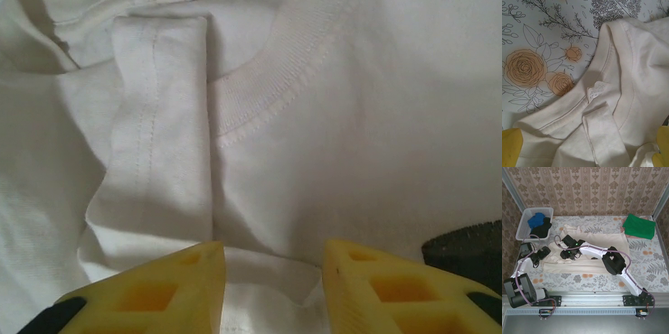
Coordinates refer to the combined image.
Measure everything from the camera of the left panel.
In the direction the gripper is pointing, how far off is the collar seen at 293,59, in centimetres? 6.1 cm
